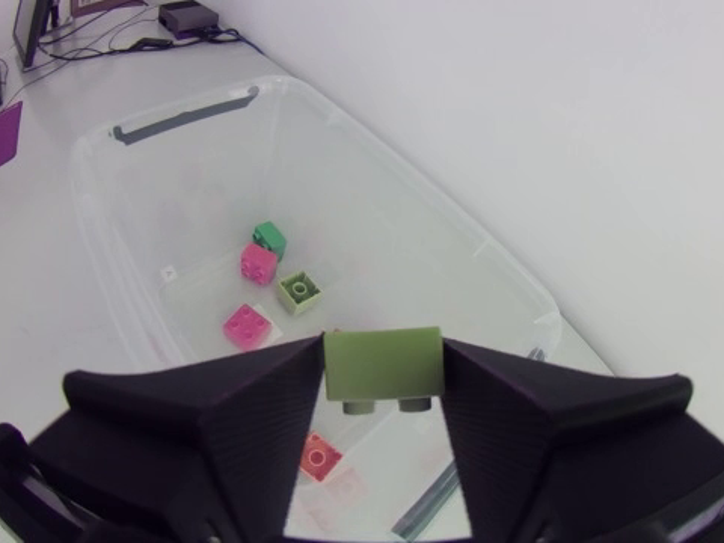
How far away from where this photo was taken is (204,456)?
0.164 feet

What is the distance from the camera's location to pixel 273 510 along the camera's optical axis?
7.8 cm

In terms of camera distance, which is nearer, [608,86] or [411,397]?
[411,397]

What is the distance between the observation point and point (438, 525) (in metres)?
0.243

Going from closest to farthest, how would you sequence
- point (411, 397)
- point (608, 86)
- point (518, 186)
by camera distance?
1. point (411, 397)
2. point (608, 86)
3. point (518, 186)

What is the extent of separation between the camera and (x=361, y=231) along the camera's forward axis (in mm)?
336

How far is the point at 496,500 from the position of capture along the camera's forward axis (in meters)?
0.067

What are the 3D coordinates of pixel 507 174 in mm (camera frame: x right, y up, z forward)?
(195, 130, 418)

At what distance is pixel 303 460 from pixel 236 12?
0.975 metres

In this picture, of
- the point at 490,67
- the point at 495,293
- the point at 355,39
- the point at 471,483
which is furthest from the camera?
the point at 355,39

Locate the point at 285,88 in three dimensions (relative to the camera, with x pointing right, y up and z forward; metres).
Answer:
(-0.065, 0.149, 0.249)

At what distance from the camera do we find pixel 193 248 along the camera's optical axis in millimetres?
337

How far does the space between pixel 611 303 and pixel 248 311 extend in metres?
0.448

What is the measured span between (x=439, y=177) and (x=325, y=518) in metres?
0.468

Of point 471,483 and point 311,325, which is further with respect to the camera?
point 311,325

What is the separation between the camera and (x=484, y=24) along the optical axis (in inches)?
12.93

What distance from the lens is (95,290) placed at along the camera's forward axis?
0.905 feet

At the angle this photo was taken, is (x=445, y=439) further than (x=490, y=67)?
No

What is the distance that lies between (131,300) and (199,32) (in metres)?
0.747

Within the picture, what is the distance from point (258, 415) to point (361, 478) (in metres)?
0.238

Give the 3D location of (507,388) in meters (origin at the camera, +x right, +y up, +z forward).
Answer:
(0.031, -0.026, 0.066)

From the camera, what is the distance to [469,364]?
89mm

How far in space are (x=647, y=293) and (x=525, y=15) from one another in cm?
38.1
